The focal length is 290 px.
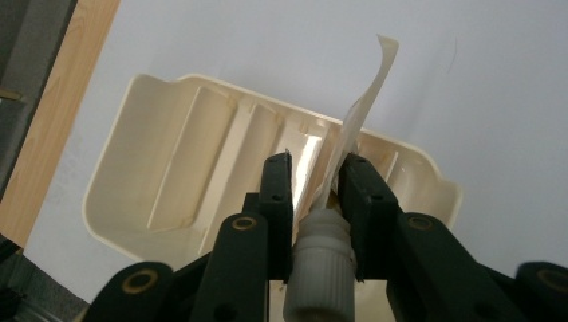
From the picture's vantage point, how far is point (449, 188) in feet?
0.562

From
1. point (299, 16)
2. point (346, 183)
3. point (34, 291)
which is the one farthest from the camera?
point (34, 291)

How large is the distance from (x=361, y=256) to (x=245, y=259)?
36 millimetres

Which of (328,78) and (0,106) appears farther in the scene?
(0,106)

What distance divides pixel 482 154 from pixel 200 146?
9.26 inches

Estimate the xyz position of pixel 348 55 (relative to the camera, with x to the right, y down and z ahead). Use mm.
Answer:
(59, -96, 265)

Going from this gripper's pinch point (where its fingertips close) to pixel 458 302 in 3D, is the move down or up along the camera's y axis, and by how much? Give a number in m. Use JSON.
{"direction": "down", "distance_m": 0.016}

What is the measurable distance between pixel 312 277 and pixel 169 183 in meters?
0.189

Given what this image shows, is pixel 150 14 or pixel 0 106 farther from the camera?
pixel 0 106

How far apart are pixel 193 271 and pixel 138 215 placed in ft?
0.662

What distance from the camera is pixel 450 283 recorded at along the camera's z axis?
53 millimetres

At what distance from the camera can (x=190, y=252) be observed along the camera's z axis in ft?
0.761

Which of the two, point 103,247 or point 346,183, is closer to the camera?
point 346,183

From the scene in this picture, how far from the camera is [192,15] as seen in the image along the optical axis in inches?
11.98

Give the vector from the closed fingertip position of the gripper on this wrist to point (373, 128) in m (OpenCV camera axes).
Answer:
(0.069, -0.037, 0.142)

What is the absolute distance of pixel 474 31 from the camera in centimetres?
24.2

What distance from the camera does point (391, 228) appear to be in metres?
0.078

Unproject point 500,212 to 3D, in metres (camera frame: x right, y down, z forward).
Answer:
(0.171, 0.041, 0.228)

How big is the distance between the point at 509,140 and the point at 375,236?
22.0 centimetres

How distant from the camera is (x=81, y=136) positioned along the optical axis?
0.328 m

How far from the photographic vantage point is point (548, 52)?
0.228 meters

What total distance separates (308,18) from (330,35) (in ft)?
0.091

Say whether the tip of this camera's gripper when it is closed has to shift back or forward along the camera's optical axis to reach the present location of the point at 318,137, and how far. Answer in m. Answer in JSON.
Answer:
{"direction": "forward", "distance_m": 0.147}

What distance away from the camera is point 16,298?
1.039 meters

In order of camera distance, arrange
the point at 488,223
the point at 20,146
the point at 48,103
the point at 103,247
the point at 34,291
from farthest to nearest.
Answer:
the point at 20,146, the point at 34,291, the point at 48,103, the point at 103,247, the point at 488,223

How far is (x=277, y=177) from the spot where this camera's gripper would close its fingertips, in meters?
0.023

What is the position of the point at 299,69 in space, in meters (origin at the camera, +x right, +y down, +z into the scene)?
(0.014, -0.087, 0.275)
